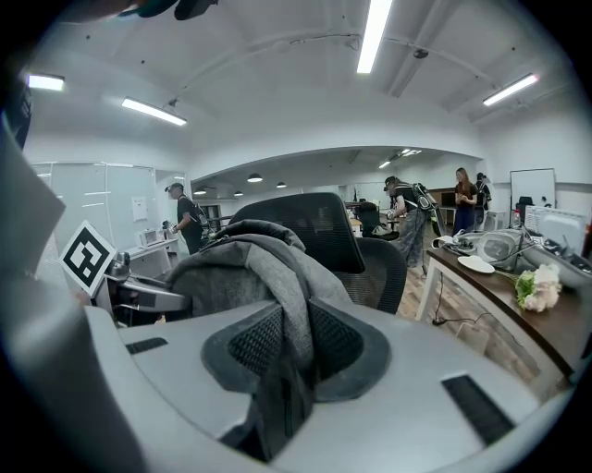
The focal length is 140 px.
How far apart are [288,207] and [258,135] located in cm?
359.7

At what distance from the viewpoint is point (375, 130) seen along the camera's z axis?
249.6 cm

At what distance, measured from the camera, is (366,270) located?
0.967 ft

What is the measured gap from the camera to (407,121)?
225.9cm

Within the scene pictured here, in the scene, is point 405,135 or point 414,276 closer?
point 414,276

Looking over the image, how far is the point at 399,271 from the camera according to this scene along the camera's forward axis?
25.5 cm

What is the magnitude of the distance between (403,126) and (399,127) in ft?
0.492

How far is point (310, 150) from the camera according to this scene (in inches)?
112.29

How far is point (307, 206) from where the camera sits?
0.310m

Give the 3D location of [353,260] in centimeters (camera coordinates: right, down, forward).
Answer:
(10.2, 5.3, 24.6)

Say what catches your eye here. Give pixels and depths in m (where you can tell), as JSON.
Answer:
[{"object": "chair", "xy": [318, 222], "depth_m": 0.288}, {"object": "bag", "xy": [231, 269]}, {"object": "counter", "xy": [499, 297]}]

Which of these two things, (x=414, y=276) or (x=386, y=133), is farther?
(x=386, y=133)

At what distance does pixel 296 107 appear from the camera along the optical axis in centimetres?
262.9

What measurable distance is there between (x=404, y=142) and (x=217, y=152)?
184.98 inches

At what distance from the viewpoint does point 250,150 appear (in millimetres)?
3063

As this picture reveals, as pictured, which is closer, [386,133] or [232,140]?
[386,133]

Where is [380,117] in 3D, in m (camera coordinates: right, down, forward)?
(1.867, -2.608, 2.383)

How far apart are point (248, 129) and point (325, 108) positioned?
6.301 feet
